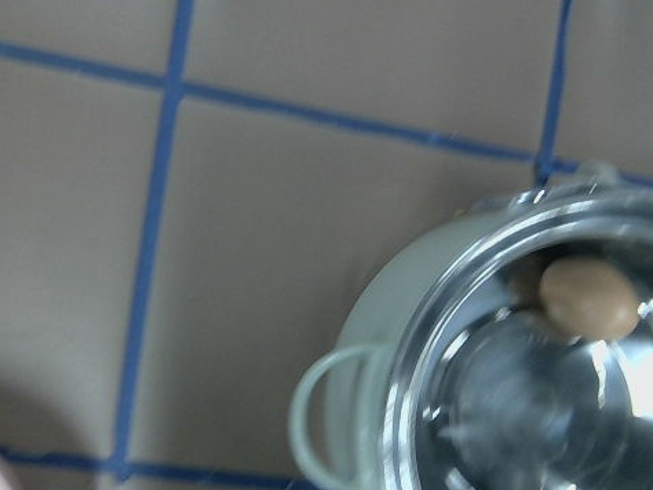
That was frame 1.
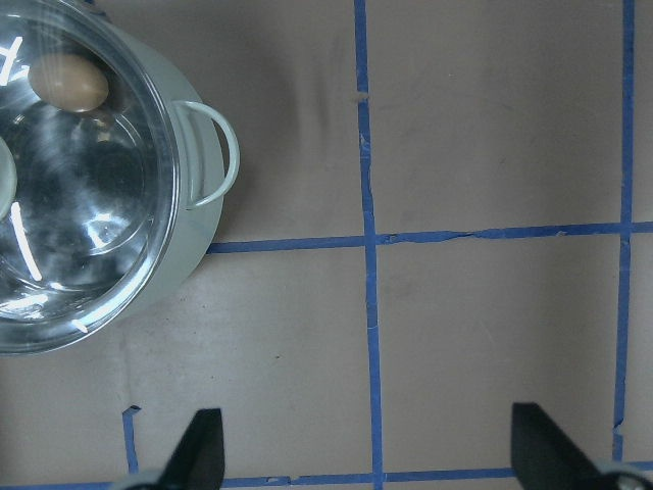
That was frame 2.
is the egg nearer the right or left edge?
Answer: Left
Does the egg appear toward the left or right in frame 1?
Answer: Right
